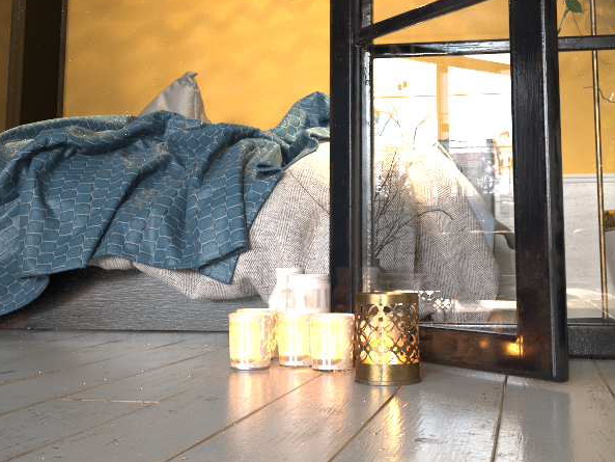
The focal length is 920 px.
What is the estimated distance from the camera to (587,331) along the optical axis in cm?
181

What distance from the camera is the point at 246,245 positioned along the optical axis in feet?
7.57

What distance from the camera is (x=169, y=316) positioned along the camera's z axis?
101 inches

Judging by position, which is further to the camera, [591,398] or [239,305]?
[239,305]

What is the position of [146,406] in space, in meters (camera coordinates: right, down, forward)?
(-0.22, 0.24, 1.30)

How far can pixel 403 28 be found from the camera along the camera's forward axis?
1.76m

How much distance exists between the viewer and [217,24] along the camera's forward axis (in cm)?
484

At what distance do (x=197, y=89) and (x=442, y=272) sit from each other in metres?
2.52

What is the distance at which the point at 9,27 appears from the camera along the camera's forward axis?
4469mm

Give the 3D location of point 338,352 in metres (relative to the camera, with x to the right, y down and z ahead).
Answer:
(0.06, 0.21, 1.62)

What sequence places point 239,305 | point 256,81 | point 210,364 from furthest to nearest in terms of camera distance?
1. point 256,81
2. point 239,305
3. point 210,364

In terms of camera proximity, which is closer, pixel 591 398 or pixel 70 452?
pixel 70 452

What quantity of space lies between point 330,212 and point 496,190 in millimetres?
504

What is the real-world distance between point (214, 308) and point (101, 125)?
86cm

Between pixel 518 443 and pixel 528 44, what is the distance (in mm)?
699

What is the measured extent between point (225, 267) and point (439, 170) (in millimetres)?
857

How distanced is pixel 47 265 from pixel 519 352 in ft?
4.63

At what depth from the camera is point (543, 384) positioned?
4.79 ft

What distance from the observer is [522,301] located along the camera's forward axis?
1.46 m

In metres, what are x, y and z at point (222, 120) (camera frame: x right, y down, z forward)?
(-0.45, -0.58, 4.82)

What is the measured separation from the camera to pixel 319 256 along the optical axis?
2.30 meters

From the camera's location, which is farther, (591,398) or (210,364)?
(210,364)

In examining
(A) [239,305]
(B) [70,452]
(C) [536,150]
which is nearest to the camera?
(B) [70,452]
